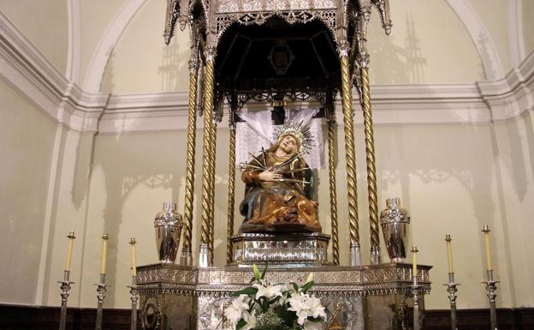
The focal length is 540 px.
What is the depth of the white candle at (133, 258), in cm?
478.5
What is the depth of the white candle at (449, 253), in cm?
507.4
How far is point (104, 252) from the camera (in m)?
4.816
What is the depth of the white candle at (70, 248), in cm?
476.0
